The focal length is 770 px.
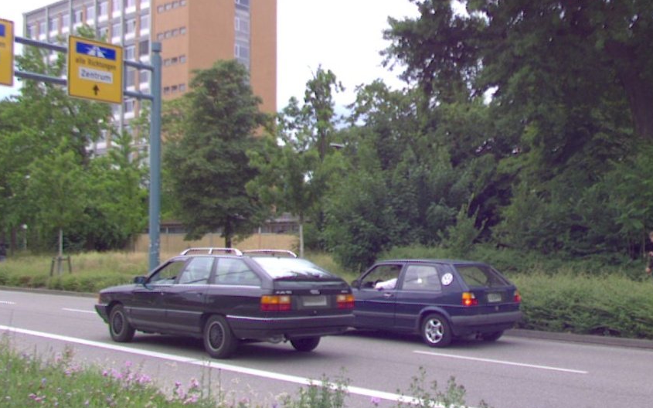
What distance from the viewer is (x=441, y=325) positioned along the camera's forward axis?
464 inches

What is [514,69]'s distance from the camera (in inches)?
846

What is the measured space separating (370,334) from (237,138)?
1434 inches

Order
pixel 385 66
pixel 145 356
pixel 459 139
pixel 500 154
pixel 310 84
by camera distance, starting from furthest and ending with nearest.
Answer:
pixel 310 84
pixel 459 139
pixel 500 154
pixel 385 66
pixel 145 356

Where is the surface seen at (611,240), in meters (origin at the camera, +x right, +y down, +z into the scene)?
(7.67, 0.95, 20.01)

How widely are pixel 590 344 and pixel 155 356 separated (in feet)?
22.8

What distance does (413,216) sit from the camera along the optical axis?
30.3m

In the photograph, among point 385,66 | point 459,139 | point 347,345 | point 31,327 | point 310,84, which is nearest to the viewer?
point 347,345

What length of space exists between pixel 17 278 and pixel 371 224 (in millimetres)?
13629

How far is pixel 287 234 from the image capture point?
48.2 m

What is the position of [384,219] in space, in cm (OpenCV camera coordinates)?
(230, 58, 2988)

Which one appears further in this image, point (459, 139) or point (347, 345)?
point (459, 139)

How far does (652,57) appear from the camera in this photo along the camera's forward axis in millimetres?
20802

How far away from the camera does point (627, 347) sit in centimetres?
1197

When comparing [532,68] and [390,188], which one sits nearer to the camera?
[532,68]

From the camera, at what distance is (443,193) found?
1377 inches

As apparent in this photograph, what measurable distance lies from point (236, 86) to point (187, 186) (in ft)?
19.3

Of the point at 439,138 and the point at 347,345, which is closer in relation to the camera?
the point at 347,345

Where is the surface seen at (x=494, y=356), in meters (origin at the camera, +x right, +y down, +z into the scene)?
(2.47, 2.16, 10.99)

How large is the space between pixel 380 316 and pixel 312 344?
42.3 inches

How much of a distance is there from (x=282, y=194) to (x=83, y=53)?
26.2 feet

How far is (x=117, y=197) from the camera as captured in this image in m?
54.8

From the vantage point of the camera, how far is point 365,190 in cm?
2991
